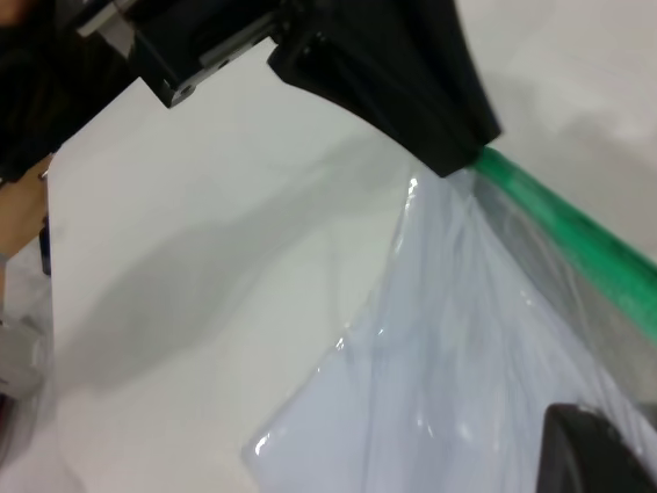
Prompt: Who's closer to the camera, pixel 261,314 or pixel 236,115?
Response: pixel 261,314

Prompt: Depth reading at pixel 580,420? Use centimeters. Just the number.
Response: 11.5

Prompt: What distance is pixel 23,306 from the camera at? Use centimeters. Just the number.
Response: 120.6

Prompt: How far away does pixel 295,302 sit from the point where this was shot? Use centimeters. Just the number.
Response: 43.5

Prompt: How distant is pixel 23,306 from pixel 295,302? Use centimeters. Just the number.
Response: 91.9

